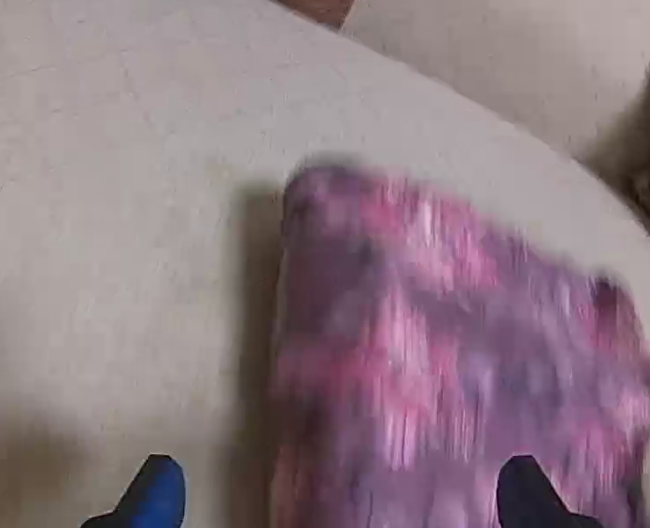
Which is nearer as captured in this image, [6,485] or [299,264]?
[6,485]

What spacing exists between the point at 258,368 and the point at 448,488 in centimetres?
9.5

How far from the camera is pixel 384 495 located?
146 mm

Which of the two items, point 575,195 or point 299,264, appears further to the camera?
point 575,195

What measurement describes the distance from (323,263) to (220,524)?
0.104m

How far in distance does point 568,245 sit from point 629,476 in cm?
22.1

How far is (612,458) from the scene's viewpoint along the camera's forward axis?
225mm

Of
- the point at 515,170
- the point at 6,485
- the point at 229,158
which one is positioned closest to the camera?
the point at 6,485

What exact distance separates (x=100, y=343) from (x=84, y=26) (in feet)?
0.697

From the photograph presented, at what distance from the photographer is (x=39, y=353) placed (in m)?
0.177

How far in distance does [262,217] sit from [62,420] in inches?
5.57

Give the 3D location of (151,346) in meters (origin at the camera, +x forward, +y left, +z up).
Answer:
(0.202, 0.068, -0.031)

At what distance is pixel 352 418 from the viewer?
0.527 ft

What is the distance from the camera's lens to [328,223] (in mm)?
212

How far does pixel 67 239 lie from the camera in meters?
0.210

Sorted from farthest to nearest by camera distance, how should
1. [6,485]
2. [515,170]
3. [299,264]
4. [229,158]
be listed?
[515,170] > [229,158] > [299,264] > [6,485]

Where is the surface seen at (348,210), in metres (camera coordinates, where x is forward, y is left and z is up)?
(0.216, -0.009, 0.021)

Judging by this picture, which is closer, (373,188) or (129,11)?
(373,188)

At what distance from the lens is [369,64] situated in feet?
1.433

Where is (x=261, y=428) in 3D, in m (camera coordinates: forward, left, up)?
(0.203, 0.025, -0.064)

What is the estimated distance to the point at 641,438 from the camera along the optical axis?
0.243 metres

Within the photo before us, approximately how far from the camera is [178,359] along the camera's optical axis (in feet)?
0.671

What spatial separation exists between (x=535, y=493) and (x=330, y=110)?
0.310m
